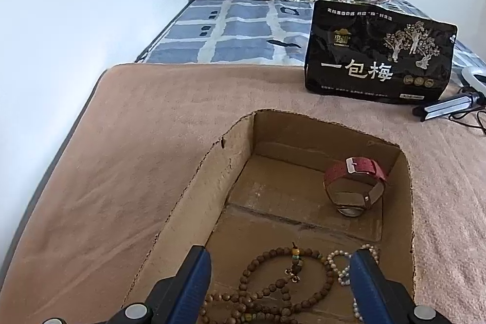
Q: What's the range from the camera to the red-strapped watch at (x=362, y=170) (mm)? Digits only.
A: 255
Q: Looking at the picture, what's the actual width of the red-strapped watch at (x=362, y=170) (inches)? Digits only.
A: 2.2
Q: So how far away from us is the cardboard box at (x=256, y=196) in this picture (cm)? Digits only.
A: 29.9
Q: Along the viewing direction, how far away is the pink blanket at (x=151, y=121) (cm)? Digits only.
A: 38.1
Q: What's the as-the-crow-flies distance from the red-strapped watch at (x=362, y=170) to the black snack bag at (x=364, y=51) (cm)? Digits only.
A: 24.2
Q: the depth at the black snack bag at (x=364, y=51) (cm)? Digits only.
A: 40.6
